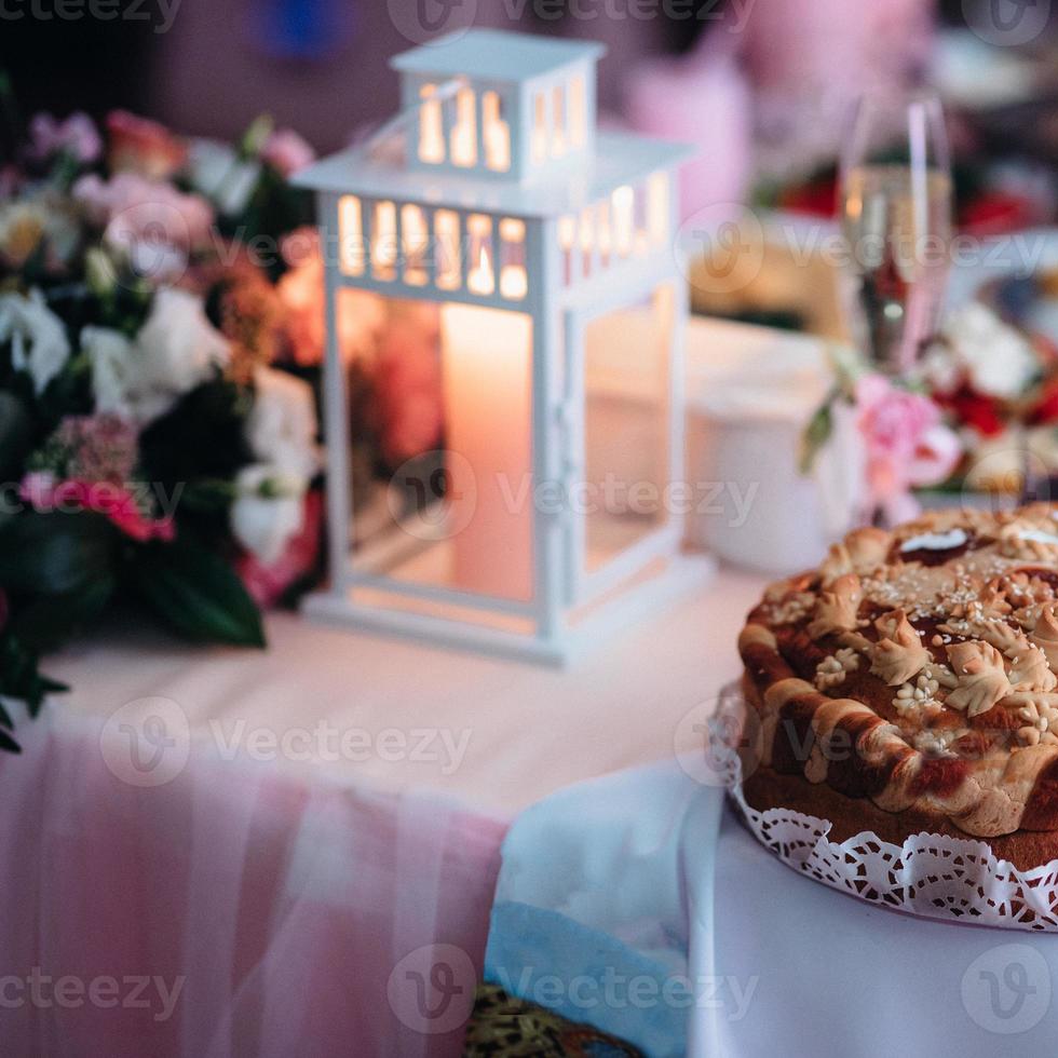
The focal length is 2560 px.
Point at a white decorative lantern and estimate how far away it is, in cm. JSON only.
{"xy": [503, 358], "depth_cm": 146.6}
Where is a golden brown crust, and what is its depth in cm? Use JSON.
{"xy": [1057, 685], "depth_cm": 122.8}
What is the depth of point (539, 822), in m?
1.305
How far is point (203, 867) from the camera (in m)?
1.367
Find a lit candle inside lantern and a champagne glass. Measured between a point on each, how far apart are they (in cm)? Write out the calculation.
Lit candle inside lantern: pixel (488, 447), depth ≈ 148.8 cm
Champagne glass: pixel (897, 226), depth ≈ 153.1 cm
Difference across the image ≈ 27.5 cm
Depth difference = 153.1 − 148.8 = 4.3 cm
Total distance = √(difference across the image² + depth difference²) = √(27.5² + 4.3²) = 27.8 cm
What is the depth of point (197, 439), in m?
1.499
